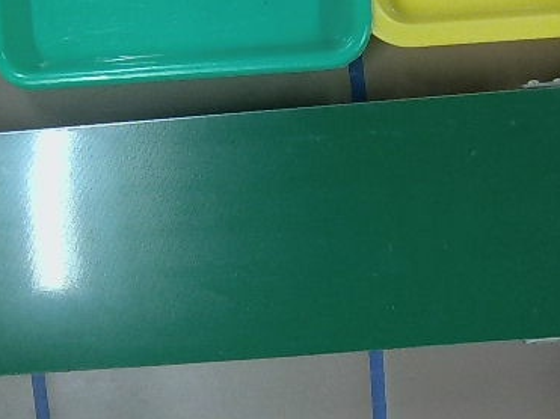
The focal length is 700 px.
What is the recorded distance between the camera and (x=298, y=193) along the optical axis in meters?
0.42

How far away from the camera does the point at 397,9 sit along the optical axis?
46.9 centimetres

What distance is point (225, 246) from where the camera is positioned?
43.0 cm

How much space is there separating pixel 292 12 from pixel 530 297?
242mm

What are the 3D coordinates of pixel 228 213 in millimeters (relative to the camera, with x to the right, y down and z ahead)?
(-31, 2, 428)

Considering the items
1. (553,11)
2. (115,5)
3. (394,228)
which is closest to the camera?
(394,228)

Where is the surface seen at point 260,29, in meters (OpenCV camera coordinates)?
(-0.013, -0.120, 0.481)

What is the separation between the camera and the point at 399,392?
0.49m

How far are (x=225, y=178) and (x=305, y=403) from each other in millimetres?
183

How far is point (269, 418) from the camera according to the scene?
1.659 ft

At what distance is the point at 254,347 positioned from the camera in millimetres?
429

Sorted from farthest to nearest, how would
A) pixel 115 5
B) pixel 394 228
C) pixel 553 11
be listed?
pixel 115 5 > pixel 553 11 > pixel 394 228

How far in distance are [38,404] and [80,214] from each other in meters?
0.17

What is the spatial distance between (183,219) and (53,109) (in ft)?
0.47

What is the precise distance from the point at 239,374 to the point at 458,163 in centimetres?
22.1

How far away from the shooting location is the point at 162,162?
431 millimetres

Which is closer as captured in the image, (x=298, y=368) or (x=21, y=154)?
(x=21, y=154)

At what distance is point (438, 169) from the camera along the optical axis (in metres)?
0.41

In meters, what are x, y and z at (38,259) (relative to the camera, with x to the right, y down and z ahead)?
(-0.147, 0.031, 0.442)

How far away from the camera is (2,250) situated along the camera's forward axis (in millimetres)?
444

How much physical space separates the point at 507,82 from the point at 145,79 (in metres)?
0.24

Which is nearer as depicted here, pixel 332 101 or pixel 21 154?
pixel 21 154
